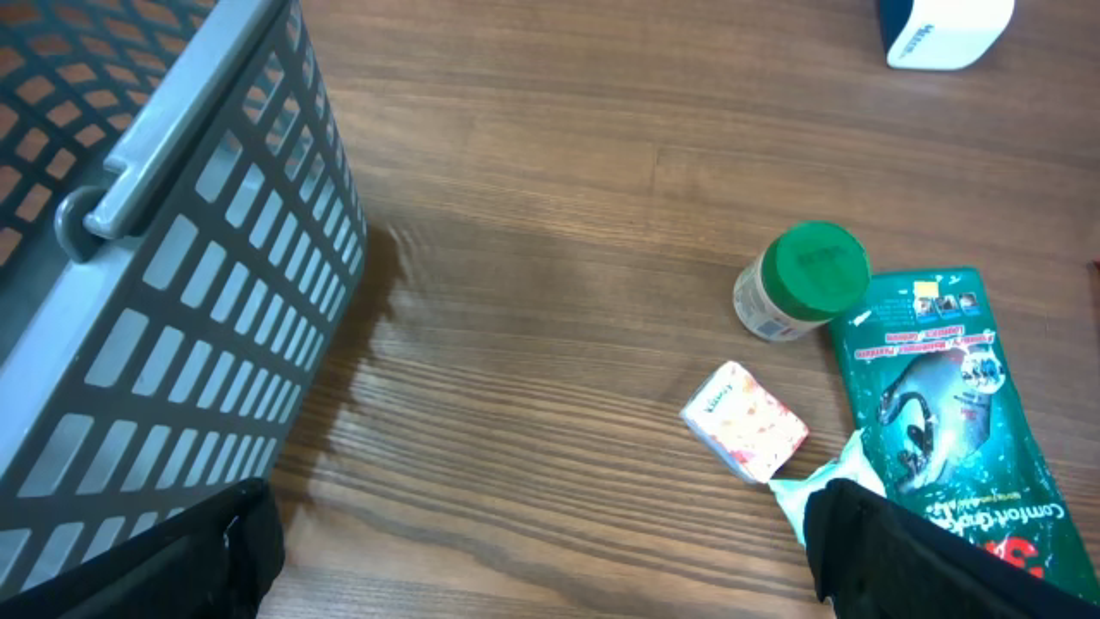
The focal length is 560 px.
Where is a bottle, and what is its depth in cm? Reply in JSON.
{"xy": [803, 281], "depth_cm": 36.7}
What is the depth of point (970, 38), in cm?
49.3
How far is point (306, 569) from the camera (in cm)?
38.2
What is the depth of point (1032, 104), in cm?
52.2
